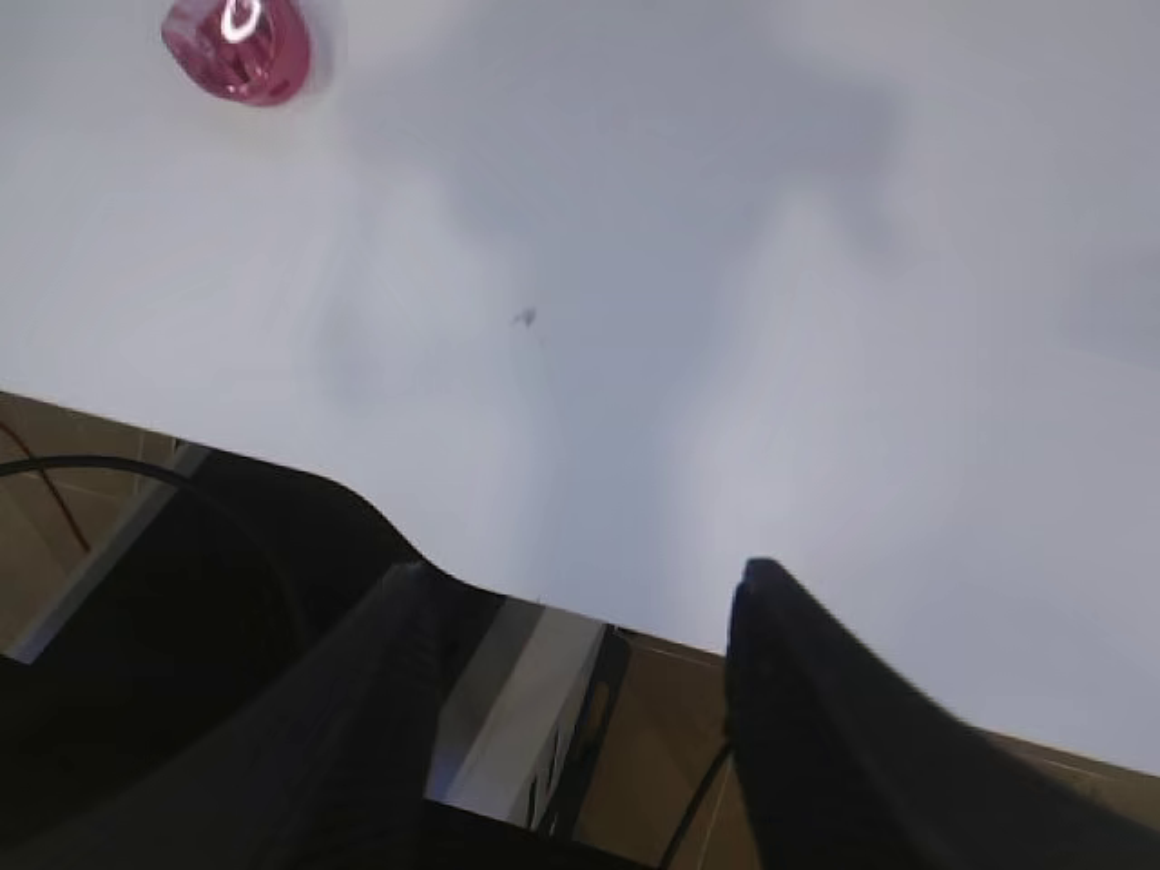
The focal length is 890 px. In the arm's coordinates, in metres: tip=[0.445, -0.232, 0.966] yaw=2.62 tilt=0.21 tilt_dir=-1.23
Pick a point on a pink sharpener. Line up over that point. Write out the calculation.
Pink sharpener: pixel (241, 44)
Spot straight below the gripper: (652, 328)
Gap right in the picture ≈ -0.125 m
Gap up in the picture ≈ 0.084 m
Picture right, in the arm's axes = (cos(yaw), sin(yaw)) = (cos(2.62), sin(2.62)) = (-0.867, 0.498)
Picture up, in the arm's axes = (-sin(yaw), cos(yaw)) = (-0.498, -0.867)
Move = gap right * picture right + gap up * picture up = -0.125 * (-0.867, 0.498) + 0.084 * (-0.498, -0.867) = (0.067, -0.135) m
Target = tip + move = (0.445, -0.232) + (0.067, -0.135) = (0.512, -0.367) m
Length of the move = sqrt(0.067^2 + (-0.135)^2) = 0.151 m
Lined up already (within 0.02 m)? 0.151 >= 0.02, so no
